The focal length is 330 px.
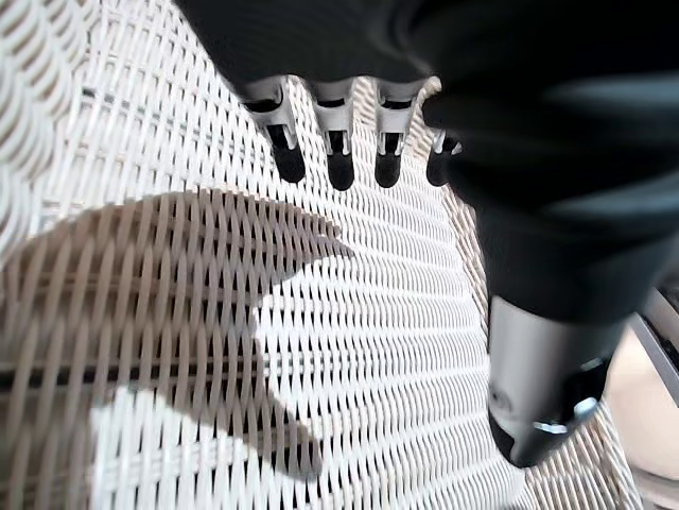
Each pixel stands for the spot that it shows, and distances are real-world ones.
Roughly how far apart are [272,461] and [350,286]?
0.100m

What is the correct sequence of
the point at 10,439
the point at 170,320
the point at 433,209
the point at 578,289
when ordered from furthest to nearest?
the point at 433,209
the point at 170,320
the point at 10,439
the point at 578,289

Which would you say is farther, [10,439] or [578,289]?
[10,439]

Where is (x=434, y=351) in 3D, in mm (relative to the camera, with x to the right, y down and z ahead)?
(60, 53, 228)

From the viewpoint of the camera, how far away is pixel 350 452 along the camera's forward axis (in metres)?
0.153

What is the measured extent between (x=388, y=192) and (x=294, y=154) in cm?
15.2

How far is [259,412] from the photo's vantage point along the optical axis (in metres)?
0.132

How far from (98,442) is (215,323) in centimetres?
5.1

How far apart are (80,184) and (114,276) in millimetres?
37

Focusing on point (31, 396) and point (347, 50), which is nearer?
point (347, 50)

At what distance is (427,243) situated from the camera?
0.285 m

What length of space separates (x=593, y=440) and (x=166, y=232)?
307mm

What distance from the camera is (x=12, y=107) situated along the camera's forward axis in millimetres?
94

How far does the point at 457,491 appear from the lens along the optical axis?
190 millimetres

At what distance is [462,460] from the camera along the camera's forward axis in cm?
20.4

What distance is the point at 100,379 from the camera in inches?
4.00

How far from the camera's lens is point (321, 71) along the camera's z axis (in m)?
0.075

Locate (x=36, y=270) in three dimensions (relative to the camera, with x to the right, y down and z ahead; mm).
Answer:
(-96, -1, 101)

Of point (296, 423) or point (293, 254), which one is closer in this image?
point (296, 423)

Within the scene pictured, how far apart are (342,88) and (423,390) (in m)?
0.172

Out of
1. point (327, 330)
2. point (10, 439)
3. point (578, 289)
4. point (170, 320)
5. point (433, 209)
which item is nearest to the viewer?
point (578, 289)

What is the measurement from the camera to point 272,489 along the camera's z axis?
0.406 feet

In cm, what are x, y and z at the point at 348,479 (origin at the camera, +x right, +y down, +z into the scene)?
(0.0, 9.1, 14.7)
